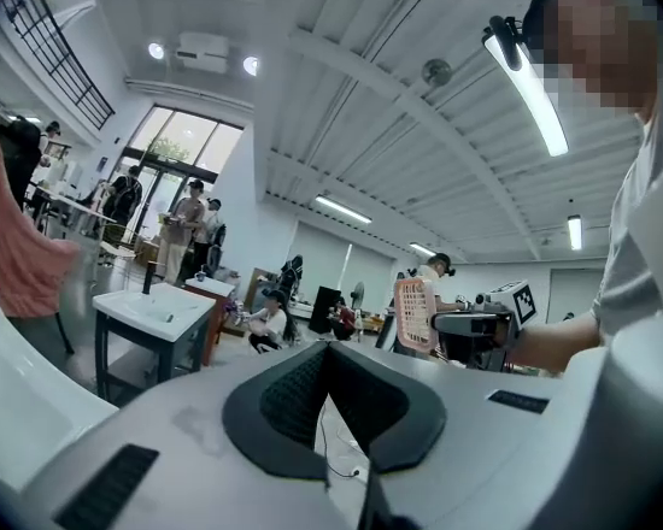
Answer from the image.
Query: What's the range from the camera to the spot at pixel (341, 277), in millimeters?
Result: Approximately 5053 mm.
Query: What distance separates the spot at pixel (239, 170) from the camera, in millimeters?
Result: Approximately 4005 mm.
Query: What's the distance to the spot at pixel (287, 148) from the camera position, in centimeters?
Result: Approximately 241.0 cm.
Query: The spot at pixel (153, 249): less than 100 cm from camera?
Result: No.
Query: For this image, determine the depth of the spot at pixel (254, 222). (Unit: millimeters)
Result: Approximately 4252 mm.
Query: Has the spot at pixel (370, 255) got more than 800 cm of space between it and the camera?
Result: No.
